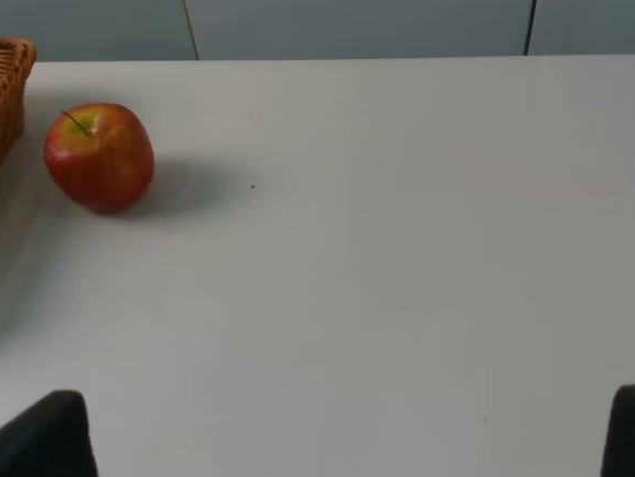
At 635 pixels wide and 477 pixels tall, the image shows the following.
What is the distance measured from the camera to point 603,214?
0.50m

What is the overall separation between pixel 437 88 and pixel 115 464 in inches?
16.99

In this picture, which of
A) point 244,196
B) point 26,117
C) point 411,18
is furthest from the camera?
point 411,18

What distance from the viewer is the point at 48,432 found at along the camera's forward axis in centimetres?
10.3

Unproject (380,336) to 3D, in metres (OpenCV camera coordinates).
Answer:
(0.042, 0.065, 0.436)

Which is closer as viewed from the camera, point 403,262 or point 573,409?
point 573,409

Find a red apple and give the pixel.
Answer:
(98, 158)

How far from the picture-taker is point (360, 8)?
2.501 ft

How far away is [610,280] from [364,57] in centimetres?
45.3

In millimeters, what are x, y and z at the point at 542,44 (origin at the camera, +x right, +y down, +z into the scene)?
(258, -222, 760)

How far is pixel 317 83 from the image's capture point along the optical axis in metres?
0.65

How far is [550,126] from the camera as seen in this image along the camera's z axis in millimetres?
575

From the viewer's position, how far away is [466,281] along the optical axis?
0.46 metres

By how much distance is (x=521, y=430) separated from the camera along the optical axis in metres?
0.38

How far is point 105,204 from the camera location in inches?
20.41

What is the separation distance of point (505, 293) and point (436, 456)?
0.432 ft

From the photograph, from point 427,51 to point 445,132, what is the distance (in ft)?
0.80

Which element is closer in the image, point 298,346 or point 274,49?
point 298,346
